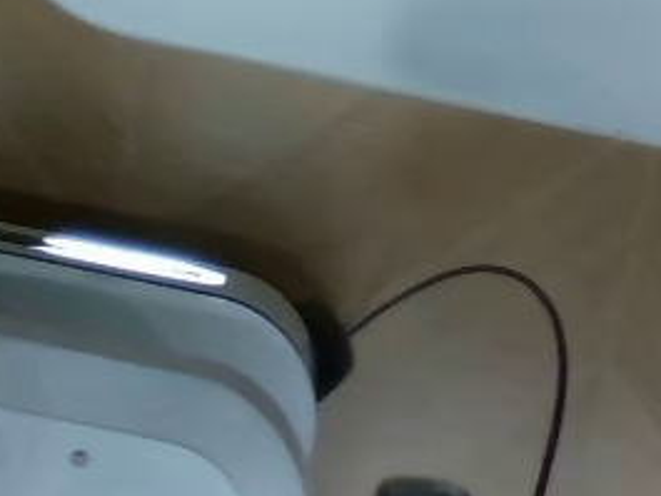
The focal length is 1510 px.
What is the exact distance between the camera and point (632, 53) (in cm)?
39.2

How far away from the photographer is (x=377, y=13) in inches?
15.40

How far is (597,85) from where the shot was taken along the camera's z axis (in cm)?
39.5

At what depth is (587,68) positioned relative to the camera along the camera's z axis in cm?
39.3

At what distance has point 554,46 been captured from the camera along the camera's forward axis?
0.392 metres

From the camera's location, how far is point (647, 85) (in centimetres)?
39.4

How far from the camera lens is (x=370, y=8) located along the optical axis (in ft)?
1.282
